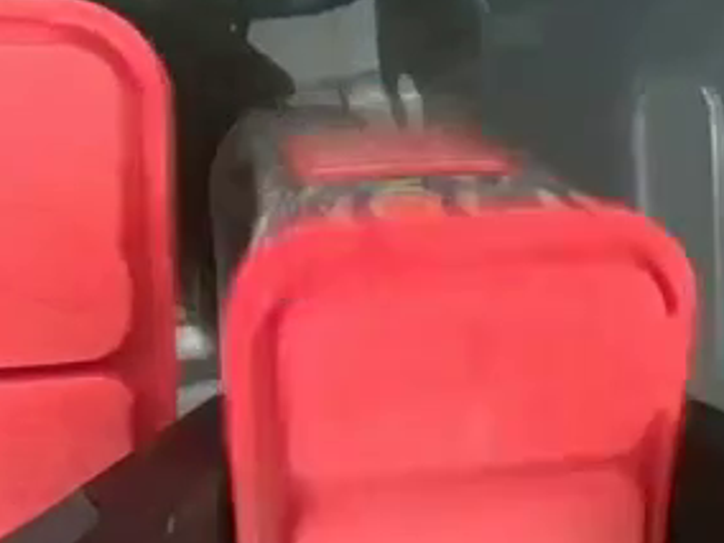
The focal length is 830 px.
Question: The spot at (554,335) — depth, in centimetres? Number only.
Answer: 7.5

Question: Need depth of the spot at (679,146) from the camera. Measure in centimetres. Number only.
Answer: 20.6

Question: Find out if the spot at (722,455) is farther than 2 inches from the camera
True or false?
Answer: True.

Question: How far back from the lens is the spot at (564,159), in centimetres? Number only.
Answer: 19.8

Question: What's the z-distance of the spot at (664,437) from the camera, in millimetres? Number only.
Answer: 80

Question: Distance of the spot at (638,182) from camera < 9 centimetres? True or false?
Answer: False.

